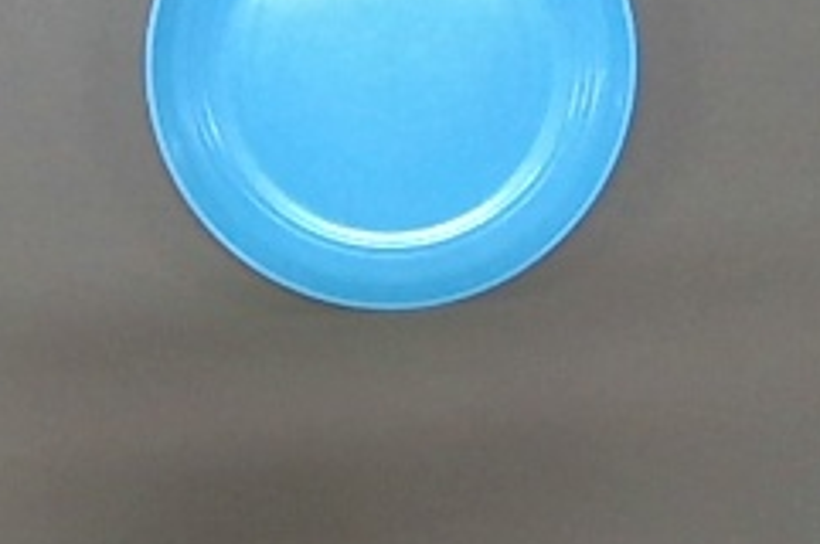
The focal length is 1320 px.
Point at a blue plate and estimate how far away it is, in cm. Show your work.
Pixel: (386, 66)
Opposite edges: (148, 64), (634, 64)
Apparent size = 634 - 148 = 486 px
True size: about 19.7 cm
Distance = focal length * true size / apparent size = 1320 * 19.7 / 486 = 53.5 cm
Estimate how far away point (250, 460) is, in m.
0.58
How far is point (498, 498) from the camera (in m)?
0.59
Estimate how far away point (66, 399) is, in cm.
58.1
